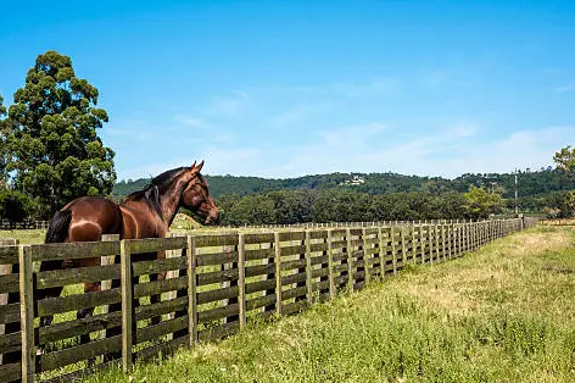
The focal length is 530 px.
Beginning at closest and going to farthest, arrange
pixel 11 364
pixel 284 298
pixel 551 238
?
1. pixel 11 364
2. pixel 284 298
3. pixel 551 238

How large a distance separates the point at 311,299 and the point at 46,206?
51.3m

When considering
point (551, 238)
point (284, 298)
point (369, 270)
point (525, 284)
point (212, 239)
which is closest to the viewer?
point (212, 239)

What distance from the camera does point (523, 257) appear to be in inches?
733

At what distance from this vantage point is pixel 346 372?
4.82 meters

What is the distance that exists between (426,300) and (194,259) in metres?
4.21

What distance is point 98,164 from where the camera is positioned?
44506 millimetres

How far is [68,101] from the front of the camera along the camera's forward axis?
1820 inches

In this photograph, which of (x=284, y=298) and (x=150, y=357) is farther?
(x=284, y=298)

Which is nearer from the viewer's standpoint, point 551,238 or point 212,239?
point 212,239

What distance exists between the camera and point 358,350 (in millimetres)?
5626

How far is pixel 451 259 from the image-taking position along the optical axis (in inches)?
862

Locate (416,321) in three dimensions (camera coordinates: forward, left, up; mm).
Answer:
(6869, -1686, -1703)

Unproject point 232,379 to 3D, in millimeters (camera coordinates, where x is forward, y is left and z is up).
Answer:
(4858, 508, -1733)

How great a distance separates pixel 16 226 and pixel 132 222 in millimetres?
55527

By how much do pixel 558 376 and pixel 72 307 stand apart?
15.0 ft

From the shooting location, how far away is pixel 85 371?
5.27 m

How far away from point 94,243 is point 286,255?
4.56m

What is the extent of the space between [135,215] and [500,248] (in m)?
21.0

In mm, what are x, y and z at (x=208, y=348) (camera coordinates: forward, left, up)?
(6474, 960, -1917)

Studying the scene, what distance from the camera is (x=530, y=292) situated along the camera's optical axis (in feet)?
32.8

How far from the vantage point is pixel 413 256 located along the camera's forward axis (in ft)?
57.1
